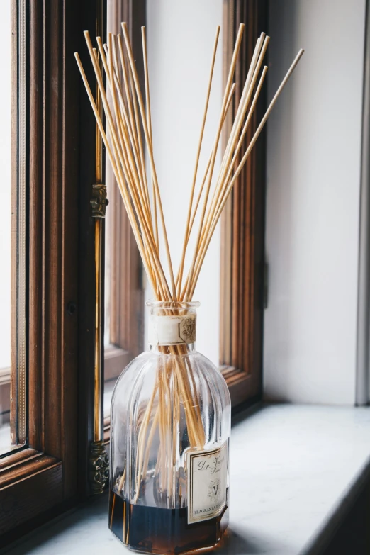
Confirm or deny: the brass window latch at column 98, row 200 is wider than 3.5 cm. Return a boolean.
False
